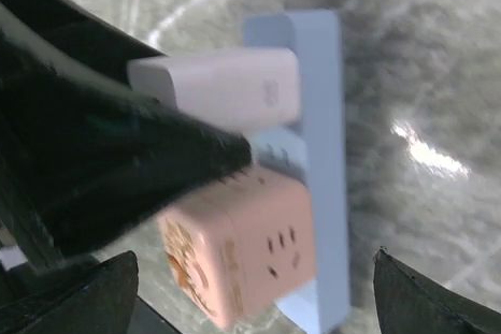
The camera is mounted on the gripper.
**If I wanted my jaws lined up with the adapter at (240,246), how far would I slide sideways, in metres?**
left: 0.006 meters

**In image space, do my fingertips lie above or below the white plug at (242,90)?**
below

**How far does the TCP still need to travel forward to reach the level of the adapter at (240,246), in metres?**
0.019 meters

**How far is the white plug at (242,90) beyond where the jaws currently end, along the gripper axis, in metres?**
0.058 meters

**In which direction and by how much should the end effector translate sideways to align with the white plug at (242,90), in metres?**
left: 0.005 meters

